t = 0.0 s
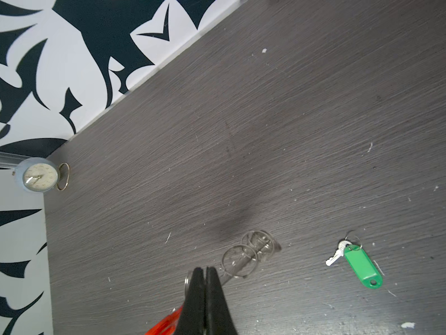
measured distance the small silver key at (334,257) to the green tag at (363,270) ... 0.031 m
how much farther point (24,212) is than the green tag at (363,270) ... 0.286 m
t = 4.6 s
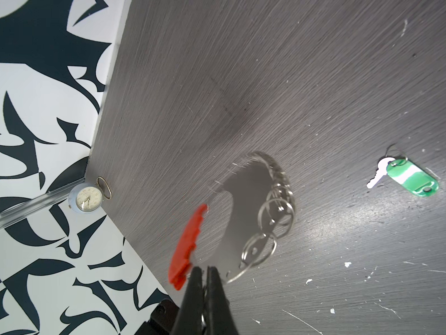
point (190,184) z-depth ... 0.388 m
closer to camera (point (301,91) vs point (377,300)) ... Point (301,91)
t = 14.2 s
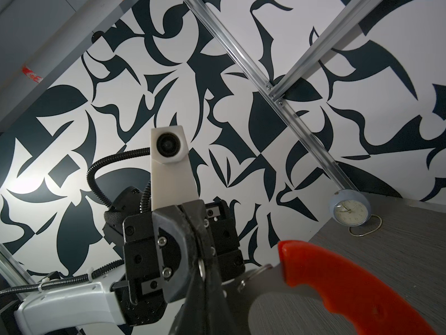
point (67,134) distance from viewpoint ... 0.592 m
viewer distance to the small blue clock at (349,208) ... 0.502 m
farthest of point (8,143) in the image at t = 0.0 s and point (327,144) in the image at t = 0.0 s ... Point (8,143) in the image at t = 0.0 s
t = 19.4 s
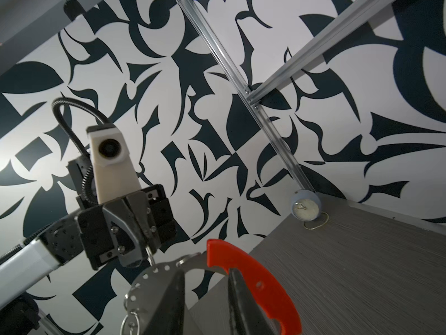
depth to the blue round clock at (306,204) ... 0.578 m
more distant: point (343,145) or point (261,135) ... Point (261,135)
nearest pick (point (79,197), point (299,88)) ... Point (79,197)
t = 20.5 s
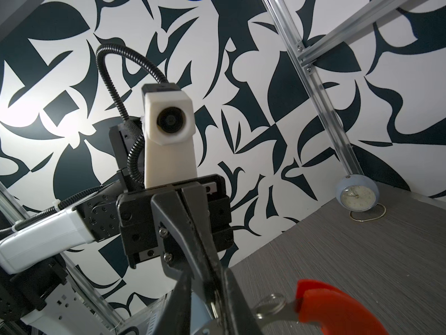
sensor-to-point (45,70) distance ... 0.515 m
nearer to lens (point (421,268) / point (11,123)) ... Point (421,268)
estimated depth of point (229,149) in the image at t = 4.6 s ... 0.314 m
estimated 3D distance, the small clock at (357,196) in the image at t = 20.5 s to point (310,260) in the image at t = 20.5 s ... 0.189 m
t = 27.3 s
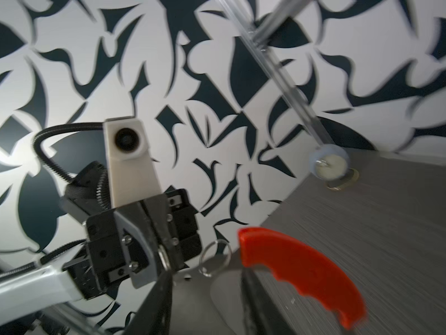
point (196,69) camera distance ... 0.567 m
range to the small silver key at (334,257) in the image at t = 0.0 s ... 0.255 m
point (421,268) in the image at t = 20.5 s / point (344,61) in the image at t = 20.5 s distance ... 0.434 m
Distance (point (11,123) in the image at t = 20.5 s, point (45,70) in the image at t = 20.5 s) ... 0.193 m
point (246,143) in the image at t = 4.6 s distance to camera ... 0.297 m
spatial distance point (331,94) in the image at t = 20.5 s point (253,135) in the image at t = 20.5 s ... 0.250 m
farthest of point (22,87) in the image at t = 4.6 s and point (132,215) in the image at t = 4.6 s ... Point (132,215) in the image at t = 4.6 s
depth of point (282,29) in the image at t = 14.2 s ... 0.457 m
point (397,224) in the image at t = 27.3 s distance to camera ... 0.367 m
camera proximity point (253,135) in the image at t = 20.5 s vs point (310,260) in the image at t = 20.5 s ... Point (310,260) in the image at t = 20.5 s
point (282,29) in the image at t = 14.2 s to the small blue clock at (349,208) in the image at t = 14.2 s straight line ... 0.443 m
